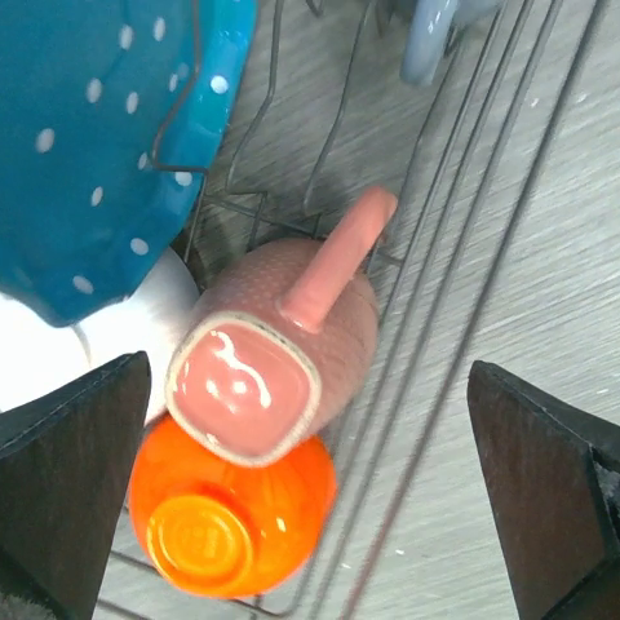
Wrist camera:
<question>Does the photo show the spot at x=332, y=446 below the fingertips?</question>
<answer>yes</answer>
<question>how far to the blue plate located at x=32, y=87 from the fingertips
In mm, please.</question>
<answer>105</answer>
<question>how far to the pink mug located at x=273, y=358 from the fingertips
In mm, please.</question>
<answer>33</answer>
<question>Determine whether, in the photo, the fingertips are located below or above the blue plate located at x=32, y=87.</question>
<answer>below</answer>
